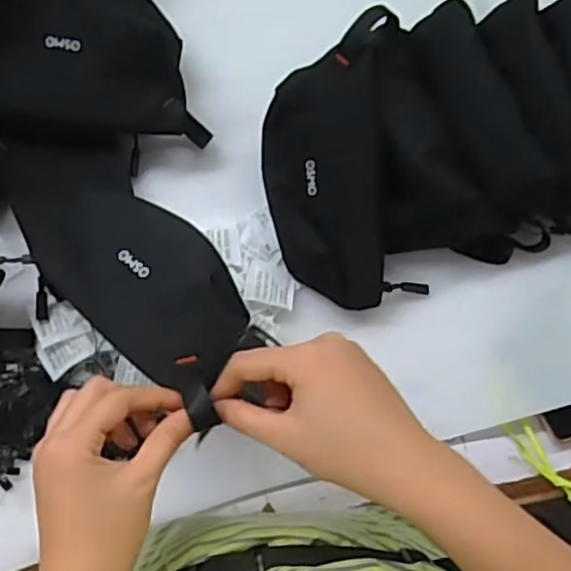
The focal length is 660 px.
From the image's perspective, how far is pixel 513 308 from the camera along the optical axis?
0.531 m

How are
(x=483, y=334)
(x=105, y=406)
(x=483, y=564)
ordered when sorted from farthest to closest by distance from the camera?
(x=483, y=334), (x=105, y=406), (x=483, y=564)

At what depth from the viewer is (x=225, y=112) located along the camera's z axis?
57.4cm

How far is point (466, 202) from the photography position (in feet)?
1.613

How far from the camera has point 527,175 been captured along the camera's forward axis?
478 mm

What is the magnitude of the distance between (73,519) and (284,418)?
0.394ft

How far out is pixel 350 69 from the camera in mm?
479

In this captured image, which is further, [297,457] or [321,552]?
[321,552]

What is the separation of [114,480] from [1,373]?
23.1cm

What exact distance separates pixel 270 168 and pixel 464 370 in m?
0.226

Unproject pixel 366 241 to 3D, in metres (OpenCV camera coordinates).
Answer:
(0.062, -0.034, 0.503)

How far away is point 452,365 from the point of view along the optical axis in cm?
53.5

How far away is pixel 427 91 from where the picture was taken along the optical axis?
0.508 m

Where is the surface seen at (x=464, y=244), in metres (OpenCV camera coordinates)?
(0.144, -0.033, 0.529)

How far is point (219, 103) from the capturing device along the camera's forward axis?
576mm

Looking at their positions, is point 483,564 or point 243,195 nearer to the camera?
point 483,564

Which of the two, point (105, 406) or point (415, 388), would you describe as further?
point (415, 388)

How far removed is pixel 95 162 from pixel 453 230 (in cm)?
30.0

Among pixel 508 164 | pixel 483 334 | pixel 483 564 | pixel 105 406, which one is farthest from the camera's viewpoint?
pixel 483 334

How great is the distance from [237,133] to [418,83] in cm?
15.8

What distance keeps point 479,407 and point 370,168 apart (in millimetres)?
212

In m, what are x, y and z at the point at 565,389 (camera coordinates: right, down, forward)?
(0.222, 0.082, 0.520)

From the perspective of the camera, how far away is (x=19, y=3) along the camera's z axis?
0.497 metres
